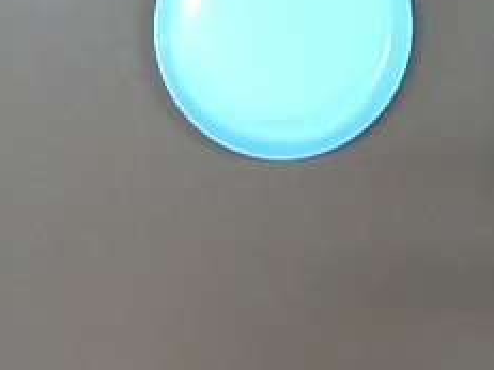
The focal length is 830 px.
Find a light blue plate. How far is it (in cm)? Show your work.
Position in the image: (285, 3)
Endpoints: (155, 28), (411, 28)
Span in pixels = 411 - 155 = 256 px
Actual span ~ 18.6 cm
Depth = focal length * actual span / span in pixels = 830 * 18.6 / 256 = 60.3 cm
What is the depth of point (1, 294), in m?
0.66
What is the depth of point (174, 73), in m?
0.61
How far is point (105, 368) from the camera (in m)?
0.67
